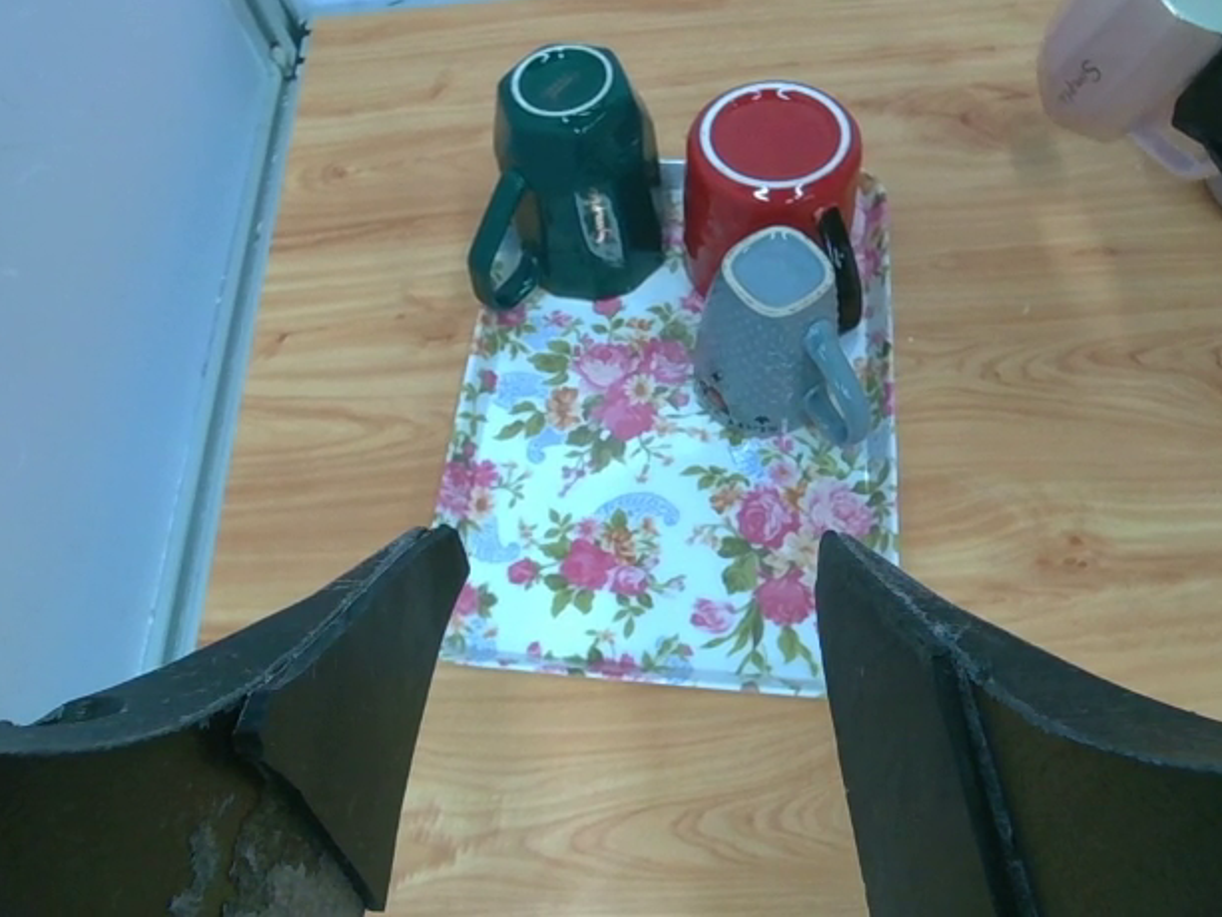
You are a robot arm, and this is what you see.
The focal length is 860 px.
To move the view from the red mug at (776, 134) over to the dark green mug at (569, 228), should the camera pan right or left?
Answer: Left.
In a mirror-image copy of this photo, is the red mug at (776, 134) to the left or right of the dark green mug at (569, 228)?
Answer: Left.
